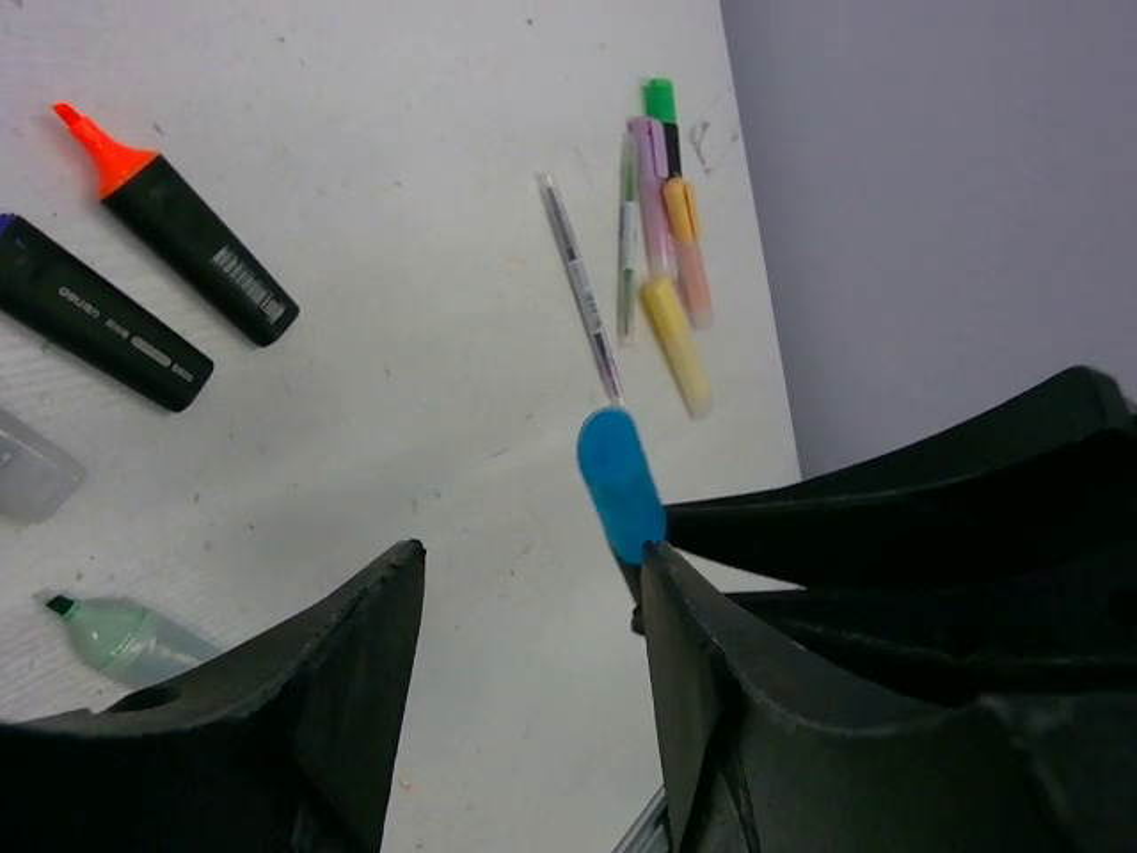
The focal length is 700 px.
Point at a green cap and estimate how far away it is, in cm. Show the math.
Position in the image: (658, 93)
Endpoints: (657, 78), (661, 120)
Size in pixels = sqrt((661 - 657)^2 + (120 - 78)^2) = 42 px
Physical size ≈ 3.0 cm
Depth = focal length * physical size / size in pixels = 700 * 3.0 / 42 = 50.0 cm
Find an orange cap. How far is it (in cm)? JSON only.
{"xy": [116, 160], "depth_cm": 23.0}
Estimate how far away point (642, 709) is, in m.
0.476
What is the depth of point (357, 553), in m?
0.310
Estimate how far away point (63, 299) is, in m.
0.216
